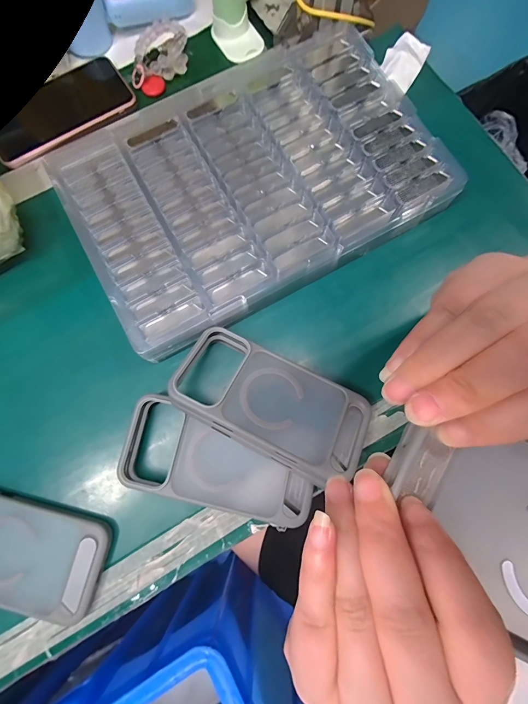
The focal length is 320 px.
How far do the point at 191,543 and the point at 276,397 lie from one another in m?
0.153

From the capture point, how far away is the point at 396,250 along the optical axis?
332mm

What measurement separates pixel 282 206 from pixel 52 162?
0.731 ft

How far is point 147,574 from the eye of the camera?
0.284 meters

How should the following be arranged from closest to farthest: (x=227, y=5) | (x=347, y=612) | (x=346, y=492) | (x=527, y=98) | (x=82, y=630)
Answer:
(x=347, y=612), (x=346, y=492), (x=82, y=630), (x=227, y=5), (x=527, y=98)

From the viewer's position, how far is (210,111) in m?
0.319

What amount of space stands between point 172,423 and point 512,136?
85.0cm

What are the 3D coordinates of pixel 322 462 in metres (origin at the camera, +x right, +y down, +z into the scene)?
(0.046, 0.087, 0.253)

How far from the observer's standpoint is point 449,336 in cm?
12.0

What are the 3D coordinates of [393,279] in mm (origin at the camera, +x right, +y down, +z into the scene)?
(134, -75, 332)

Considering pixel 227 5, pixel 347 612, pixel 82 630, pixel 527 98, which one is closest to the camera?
pixel 347 612

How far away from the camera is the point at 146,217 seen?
0.305m

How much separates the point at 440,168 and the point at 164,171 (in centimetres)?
26.4

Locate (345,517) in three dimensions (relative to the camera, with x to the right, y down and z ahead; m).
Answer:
(0.033, 0.066, 0.128)

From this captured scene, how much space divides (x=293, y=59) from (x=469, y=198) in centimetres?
23.4

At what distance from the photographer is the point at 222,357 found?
32.0cm

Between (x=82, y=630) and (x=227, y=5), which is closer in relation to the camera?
(x=82, y=630)

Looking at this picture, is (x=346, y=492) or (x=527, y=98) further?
(x=527, y=98)

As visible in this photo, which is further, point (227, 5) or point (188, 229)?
point (227, 5)

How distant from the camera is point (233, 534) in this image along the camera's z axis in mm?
290

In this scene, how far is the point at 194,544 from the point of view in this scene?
288 millimetres

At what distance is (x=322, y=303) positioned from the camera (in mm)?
336

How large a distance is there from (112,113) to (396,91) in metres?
0.301
